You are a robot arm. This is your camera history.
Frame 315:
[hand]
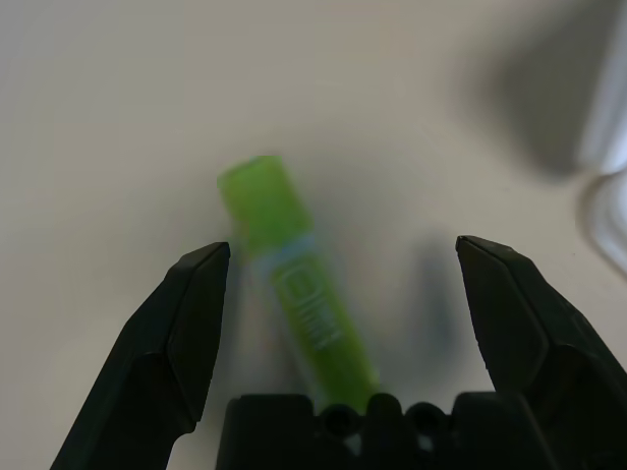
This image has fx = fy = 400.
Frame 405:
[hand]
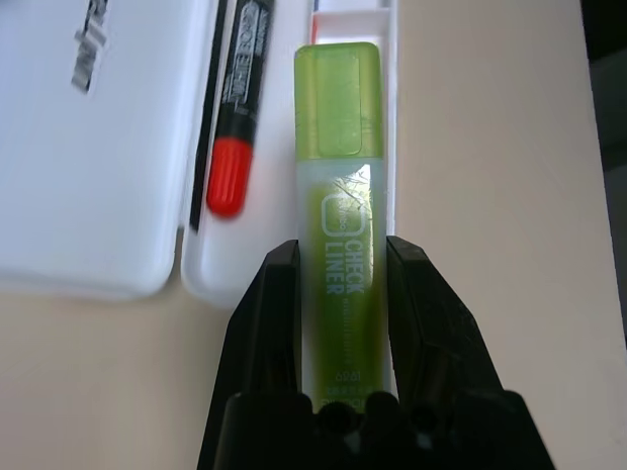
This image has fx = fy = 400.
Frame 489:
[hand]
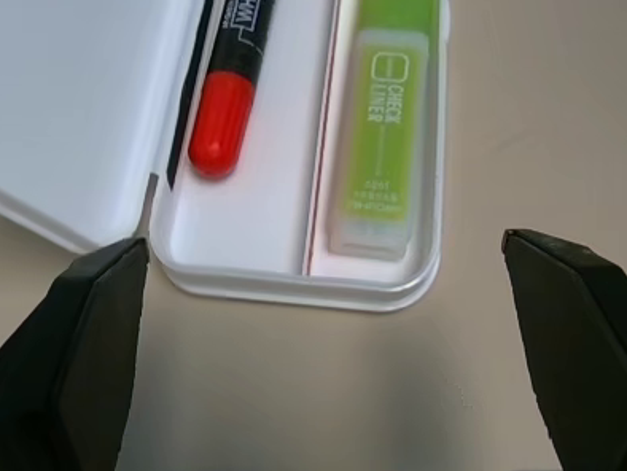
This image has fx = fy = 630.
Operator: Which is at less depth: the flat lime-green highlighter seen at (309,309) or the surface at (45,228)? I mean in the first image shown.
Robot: the flat lime-green highlighter seen at (309,309)
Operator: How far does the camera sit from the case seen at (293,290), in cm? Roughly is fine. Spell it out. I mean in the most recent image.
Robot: nineteen centimetres
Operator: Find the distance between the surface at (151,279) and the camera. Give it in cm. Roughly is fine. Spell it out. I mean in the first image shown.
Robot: fourteen centimetres
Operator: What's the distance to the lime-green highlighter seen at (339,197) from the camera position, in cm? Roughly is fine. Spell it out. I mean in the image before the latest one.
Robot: eleven centimetres
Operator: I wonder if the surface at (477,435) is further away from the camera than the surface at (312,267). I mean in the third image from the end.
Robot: no
